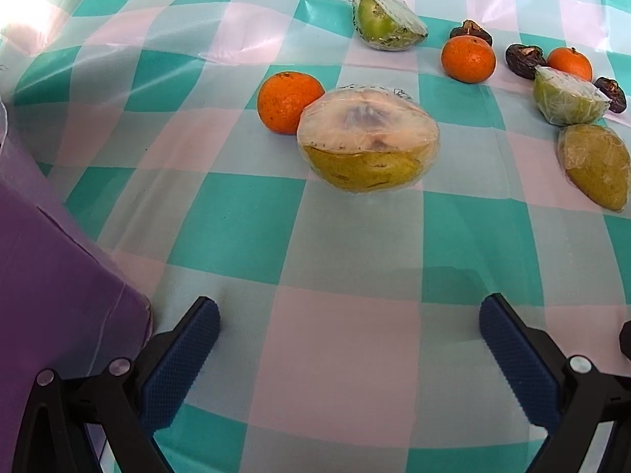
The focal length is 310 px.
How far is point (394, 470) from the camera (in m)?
0.080
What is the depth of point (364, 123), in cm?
12.7
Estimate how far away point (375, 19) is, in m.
0.207
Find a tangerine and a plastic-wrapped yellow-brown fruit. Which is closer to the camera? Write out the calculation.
Tangerine: pixel (285, 94), depth ~ 15.2 cm
Plastic-wrapped yellow-brown fruit: pixel (367, 139), depth ~ 11.8 cm
Depths: 11.8 < 15.2
Closer to the camera: plastic-wrapped yellow-brown fruit
